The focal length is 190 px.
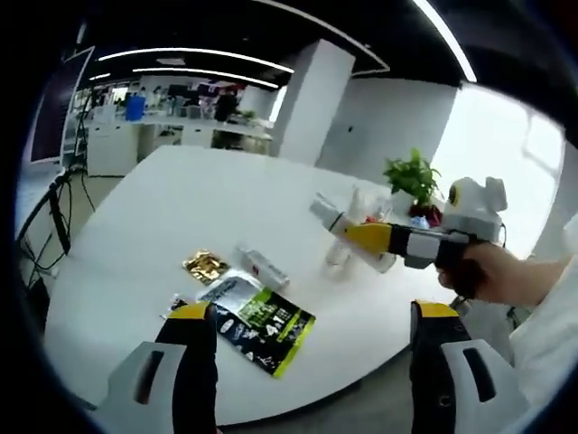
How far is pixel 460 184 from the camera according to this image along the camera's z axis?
6.38 inches

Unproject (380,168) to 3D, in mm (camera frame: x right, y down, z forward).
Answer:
(1108, -835, 2707)

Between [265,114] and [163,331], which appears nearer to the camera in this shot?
[163,331]

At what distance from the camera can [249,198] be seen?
557mm

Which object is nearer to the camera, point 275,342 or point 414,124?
point 275,342

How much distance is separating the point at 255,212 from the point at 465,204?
0.46 meters

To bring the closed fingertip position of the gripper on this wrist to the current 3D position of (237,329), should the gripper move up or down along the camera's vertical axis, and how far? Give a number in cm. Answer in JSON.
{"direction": "down", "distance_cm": 8.8}

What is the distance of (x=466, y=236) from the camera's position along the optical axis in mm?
148

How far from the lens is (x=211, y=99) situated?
350.7 centimetres

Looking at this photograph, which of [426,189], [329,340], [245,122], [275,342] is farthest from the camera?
[245,122]

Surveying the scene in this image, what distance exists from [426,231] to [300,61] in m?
3.33

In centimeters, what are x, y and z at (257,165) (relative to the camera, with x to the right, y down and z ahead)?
(-25.3, -28.6, 90.6)

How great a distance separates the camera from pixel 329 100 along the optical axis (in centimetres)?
251.6

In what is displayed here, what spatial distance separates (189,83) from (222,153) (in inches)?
203.53

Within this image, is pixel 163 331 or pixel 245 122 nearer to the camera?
pixel 163 331

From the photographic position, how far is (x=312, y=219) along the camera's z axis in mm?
574

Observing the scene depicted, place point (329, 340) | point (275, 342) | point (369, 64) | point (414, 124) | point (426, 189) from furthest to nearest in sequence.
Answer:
point (369, 64) > point (414, 124) > point (426, 189) > point (329, 340) > point (275, 342)

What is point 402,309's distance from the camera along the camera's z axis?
1.130 ft

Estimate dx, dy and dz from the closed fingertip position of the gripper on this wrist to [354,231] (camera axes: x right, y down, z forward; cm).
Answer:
(5.1, -4.2, 7.4)

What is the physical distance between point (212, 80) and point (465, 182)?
250.29 inches

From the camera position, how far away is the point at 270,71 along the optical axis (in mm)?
4264

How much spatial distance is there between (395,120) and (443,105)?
85.4 centimetres

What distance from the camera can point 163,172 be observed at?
0.52 meters

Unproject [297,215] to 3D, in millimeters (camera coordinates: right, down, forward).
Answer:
(-31, -22, 563)

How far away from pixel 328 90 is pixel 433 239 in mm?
3030

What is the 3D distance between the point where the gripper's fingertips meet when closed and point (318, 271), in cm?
25.7

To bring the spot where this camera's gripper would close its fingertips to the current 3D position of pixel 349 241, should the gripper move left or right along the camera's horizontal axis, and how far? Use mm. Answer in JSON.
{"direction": "right", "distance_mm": 47}
